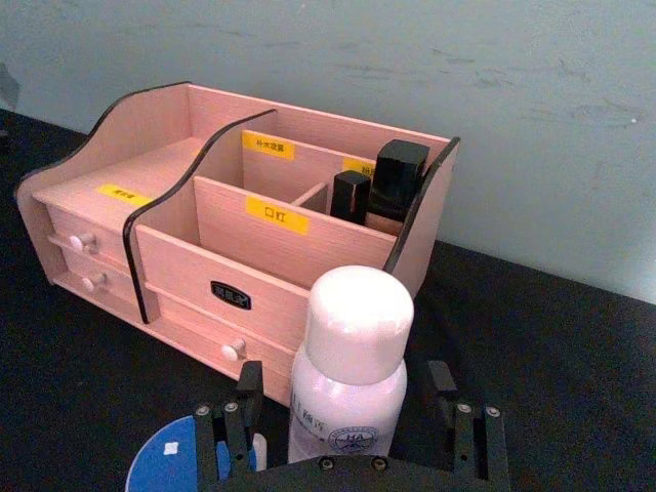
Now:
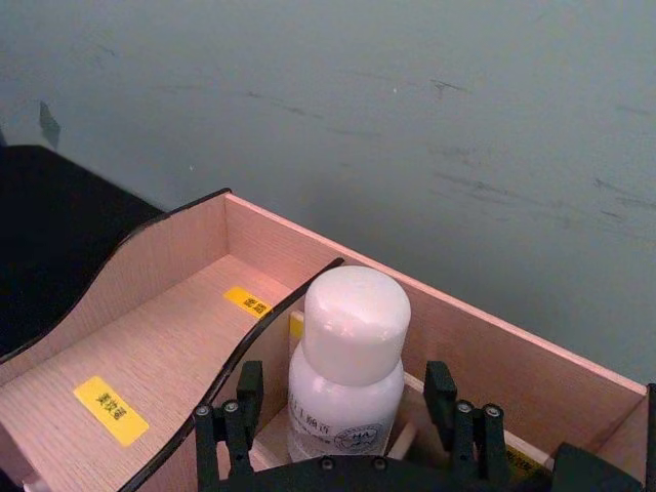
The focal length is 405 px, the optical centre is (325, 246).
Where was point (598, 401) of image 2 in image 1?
[429, 157]
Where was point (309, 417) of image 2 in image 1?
moved
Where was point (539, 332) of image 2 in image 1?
hidden
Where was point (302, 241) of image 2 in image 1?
[247, 104]
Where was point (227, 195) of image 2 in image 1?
[189, 85]
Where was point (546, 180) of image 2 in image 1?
[404, 56]
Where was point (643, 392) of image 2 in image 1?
[448, 141]
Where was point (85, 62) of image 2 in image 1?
[47, 16]
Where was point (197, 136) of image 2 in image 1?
[155, 70]
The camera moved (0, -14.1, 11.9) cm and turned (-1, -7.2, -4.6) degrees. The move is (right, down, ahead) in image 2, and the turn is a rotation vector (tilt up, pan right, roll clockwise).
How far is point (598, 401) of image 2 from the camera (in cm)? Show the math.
Same point in image 1: (429, 157)
Lens distortion: small
Corrected for the turn = (429, 157) rotated by (1, 7.2, 4.6) degrees = (493, 157)
Shift in y = 157 − 401 = -244 px
Pixels from centre = 157 − 246 = -89 px
Depth = (focal length × move down − pixels from centre × move ahead) ÷ shift = (405 × (-14.1) − (-89) × 11.9) ÷ (-244) = (-5710.5 − (-1059.1)) ÷ (-244) = -4651.4 ÷ (-244) = 19.1 cm
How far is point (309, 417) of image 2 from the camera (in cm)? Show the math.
Same point in image 1: it moved, so can't triangulate
Depth ≈ 14.4 cm
